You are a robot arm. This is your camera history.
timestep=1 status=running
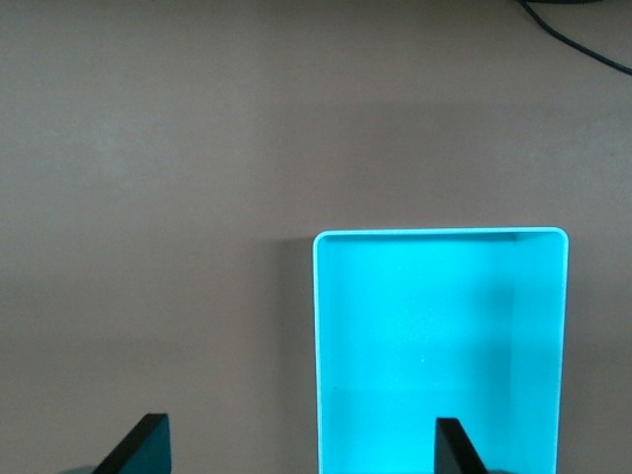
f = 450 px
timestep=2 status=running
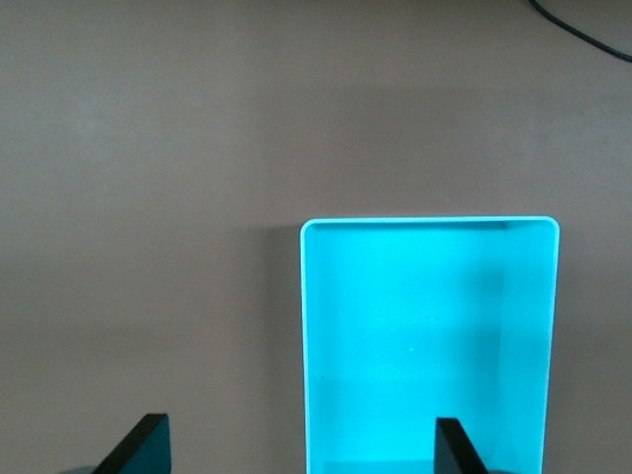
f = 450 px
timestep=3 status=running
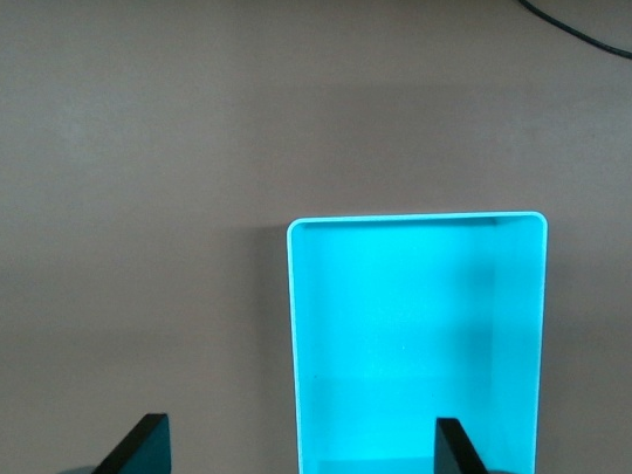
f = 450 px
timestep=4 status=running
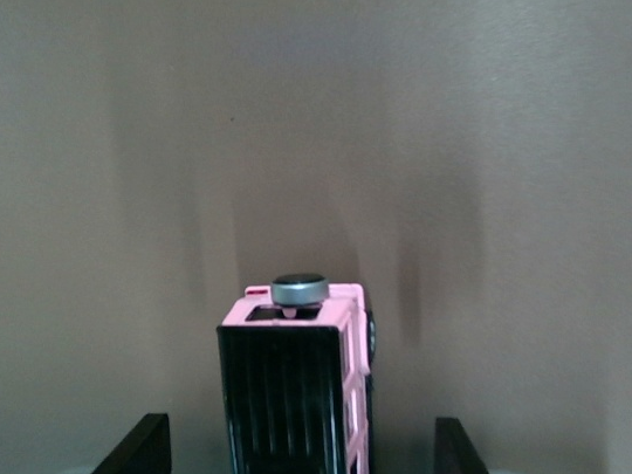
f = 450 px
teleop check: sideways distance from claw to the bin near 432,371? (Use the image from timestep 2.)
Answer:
5.1in to the right, approximately.
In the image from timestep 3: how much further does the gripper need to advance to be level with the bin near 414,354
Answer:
Estimated 14.4in.
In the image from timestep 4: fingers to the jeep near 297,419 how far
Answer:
Around 0.8in to the jeep near 297,419.
